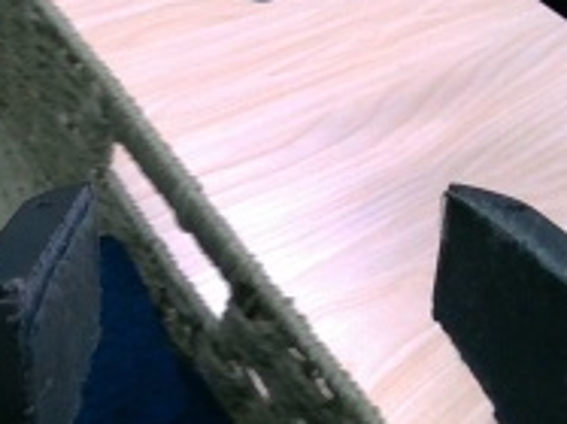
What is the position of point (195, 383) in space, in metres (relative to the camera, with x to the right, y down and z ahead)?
(-0.034, 0.065, 0.252)

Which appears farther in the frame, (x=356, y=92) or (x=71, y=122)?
(x=356, y=92)

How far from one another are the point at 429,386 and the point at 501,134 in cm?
21.6

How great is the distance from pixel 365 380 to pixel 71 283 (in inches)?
10.14

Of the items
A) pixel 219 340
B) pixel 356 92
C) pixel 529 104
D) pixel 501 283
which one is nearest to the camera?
pixel 501 283

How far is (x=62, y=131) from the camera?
0.935ft

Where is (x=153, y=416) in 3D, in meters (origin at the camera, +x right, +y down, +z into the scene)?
(-0.048, 0.075, 0.239)

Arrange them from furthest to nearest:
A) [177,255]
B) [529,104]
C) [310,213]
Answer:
[529,104]
[310,213]
[177,255]

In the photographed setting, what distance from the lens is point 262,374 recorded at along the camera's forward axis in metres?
0.214

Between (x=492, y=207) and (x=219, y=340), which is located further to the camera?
(x=219, y=340)

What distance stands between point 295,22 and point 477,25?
0.166 metres

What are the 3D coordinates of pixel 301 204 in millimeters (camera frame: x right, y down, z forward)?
(9, -5, 382)

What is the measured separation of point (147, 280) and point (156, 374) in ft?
0.123

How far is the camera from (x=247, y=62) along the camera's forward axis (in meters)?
0.452

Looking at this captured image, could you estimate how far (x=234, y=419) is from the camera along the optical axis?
0.247 m

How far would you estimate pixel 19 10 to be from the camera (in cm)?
26.6

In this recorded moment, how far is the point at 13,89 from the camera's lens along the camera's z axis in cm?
32.0

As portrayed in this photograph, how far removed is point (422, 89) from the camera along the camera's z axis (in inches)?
19.12

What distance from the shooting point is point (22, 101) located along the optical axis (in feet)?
1.031

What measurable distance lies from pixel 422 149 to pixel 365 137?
40 mm

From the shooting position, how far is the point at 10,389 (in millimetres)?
70

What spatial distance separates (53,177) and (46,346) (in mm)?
263

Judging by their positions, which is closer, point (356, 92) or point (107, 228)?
point (107, 228)
